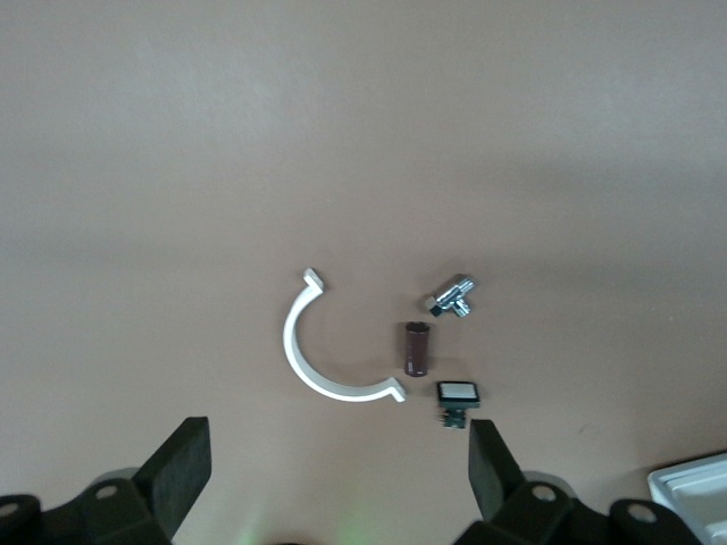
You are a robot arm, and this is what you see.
**what depth is point column 617, row 357 at
Answer in centimeters.**
53.6 centimeters

**How far from the camera would you say point column 174, row 208 is in centimeters?**
50.4 centimeters

**Tell me the distance from the camera to point column 138, row 176. Answer in centimeters.**
49.5 centimeters

**How far away does point column 151, row 269 sit from the point where this was shot in centimeters?**
53.0 centimeters

**How far does point column 512, row 154 lie from the point of view of this shot in centimeters?**
46.7 centimeters

**At what distance from the camera does point column 283, row 355 appear in centimeters?**
55.9 centimeters

